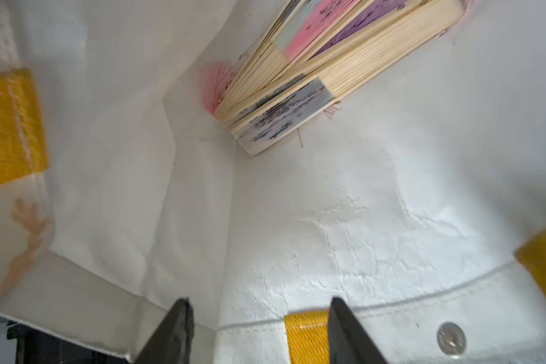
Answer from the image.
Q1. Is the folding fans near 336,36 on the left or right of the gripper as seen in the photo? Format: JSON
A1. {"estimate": "right"}

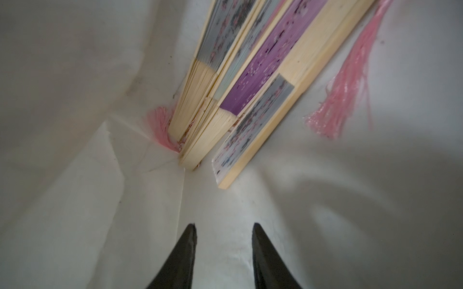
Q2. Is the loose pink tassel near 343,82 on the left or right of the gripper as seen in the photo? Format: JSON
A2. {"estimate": "right"}

